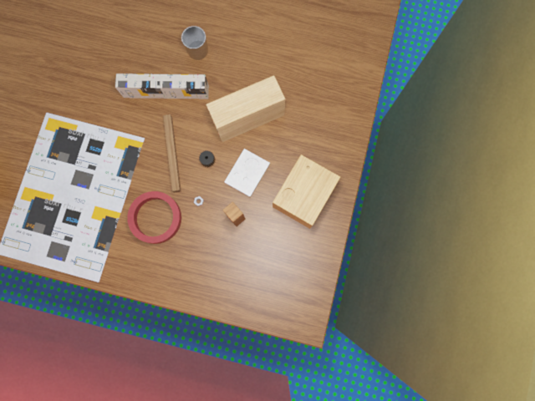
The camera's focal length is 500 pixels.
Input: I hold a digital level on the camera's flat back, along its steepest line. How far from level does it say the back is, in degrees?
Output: about 9°
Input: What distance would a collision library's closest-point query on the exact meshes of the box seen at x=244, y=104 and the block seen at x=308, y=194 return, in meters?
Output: about 0.101m
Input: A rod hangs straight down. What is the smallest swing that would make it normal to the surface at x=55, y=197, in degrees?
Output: about 0°
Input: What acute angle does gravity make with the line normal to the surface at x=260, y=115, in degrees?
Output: about 90°
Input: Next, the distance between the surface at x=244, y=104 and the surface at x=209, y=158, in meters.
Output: about 0.132m
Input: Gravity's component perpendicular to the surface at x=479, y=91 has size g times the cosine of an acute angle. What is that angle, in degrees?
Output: about 90°
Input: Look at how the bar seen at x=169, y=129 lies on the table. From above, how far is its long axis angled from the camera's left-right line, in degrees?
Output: about 82°
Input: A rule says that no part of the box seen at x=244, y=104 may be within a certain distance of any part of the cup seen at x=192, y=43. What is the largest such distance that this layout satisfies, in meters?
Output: about 0.128m
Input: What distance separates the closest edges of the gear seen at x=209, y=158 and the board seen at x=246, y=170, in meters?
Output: about 0.039m
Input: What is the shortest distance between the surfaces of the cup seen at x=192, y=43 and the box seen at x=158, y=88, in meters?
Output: about 0.054m
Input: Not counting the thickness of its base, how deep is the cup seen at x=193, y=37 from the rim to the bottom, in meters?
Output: about 0.054m
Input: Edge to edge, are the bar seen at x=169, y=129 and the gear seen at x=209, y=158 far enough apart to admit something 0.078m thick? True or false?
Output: false
